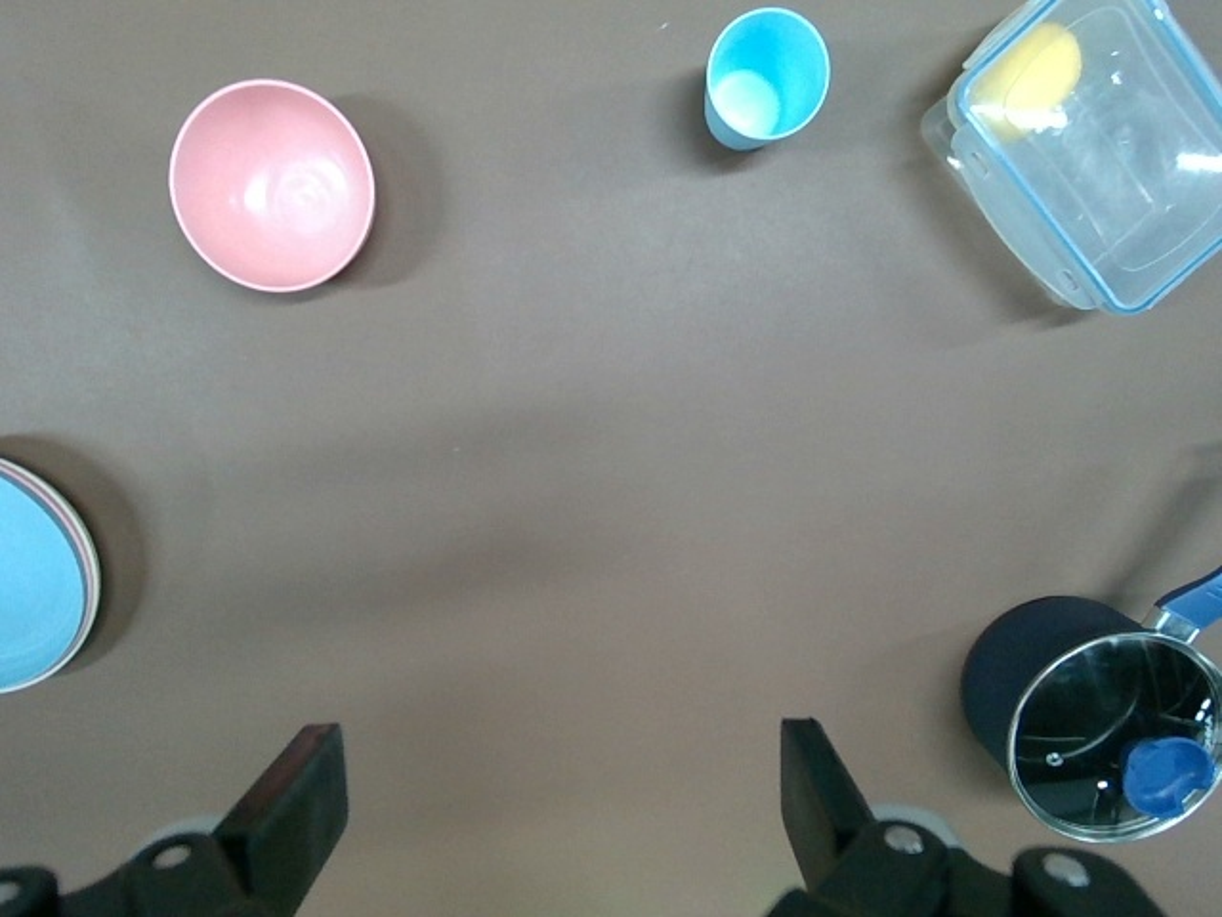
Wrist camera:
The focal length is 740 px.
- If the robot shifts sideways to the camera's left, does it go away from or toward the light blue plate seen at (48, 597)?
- Toward
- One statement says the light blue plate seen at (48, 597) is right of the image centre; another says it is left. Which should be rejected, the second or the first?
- The first
